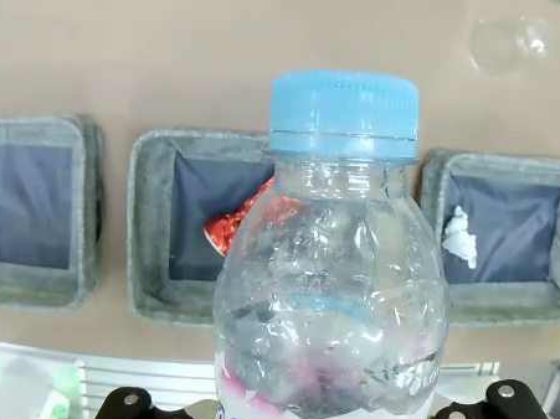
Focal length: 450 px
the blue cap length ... 3.2 cm
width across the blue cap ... 1.8 cm
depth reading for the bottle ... 8.9 cm
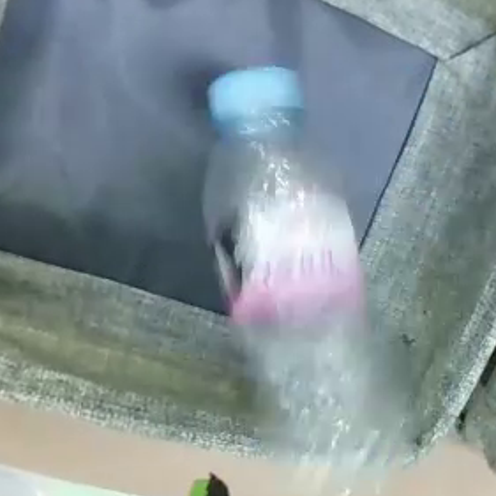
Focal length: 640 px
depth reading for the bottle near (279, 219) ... 25.1 cm
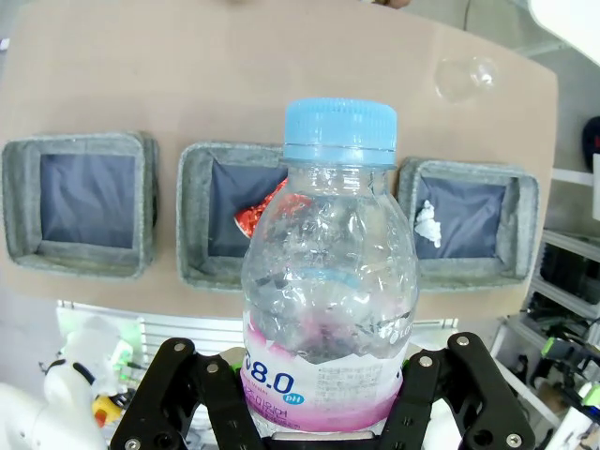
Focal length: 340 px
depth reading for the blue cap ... 8.7 cm
